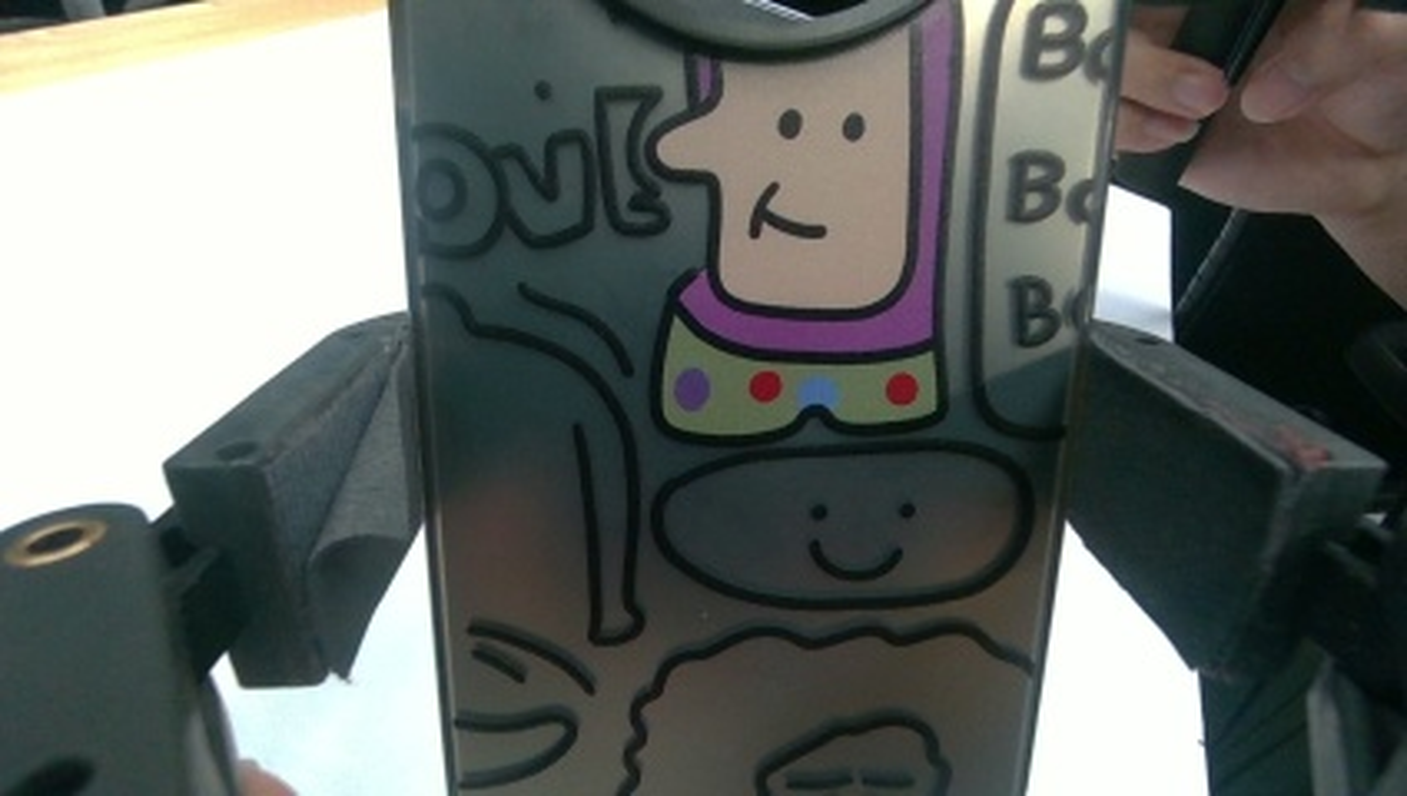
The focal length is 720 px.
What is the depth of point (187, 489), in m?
0.060
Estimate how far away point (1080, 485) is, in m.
0.084
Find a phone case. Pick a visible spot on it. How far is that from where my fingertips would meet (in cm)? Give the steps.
Where the fingertips would meet: pixel (736, 367), depth ≈ 10.8 cm
Phone case: pixel (748, 412), depth ≈ 7.8 cm
Forward = object depth - fingertip depth = 7.8 - 10.8 = -3.0 cm
Right of the fingertips ≈ 0.0 cm
Down from the fingertips ≈ 0.6 cm
Total distance = √(forward² + right² + down²) = √((-3.0)² + 0.0² + 0.6²) = 3.1 cm
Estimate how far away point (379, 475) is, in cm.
7.5
